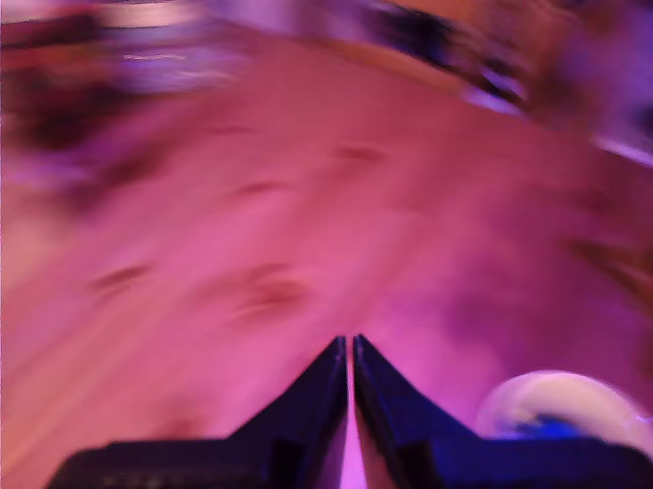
(1) I want to know how far the point at [545, 91] is from the camera. Tell me briefly.
Solution: Approximately 24.2 in.
(2) which is nearer, the point at [248, 152] or the point at [588, 283]
Tell me briefly.
Solution: Looks like the point at [588, 283].
(3) Estimate the camera's range to the point at [144, 112]. Tell me briefly.
Solution: The camera is 23.3 in from the point at [144, 112].
(4) Does the point at [199, 428] lie farther from the camera than the point at [369, 158]? (yes/no)
Solution: no
(5) Estimate how far from the lens the point at [18, 395] is. Tell me briefly.
Solution: I'd say 13.8 in.
(6) Using depth, how far is the point at [588, 283] from the point at [144, 112]? Tell me briefly.
Solution: Roughly 21.3 in.
